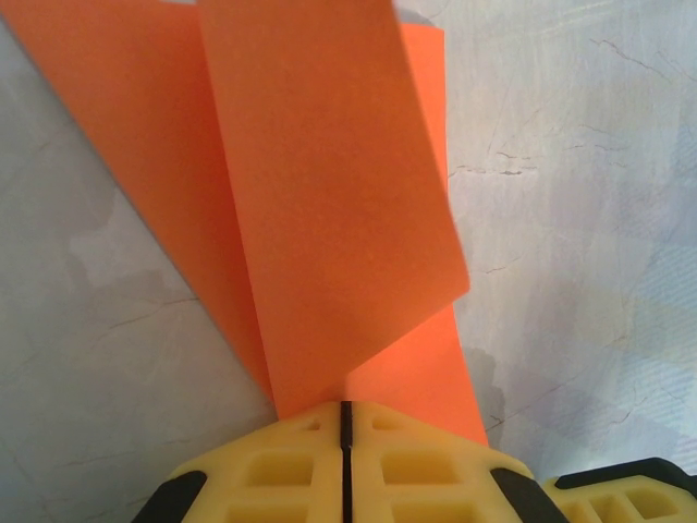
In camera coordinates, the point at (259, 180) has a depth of 7cm.
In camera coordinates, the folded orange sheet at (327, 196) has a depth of 8cm.
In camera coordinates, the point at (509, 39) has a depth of 11cm.
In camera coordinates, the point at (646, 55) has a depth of 16cm.
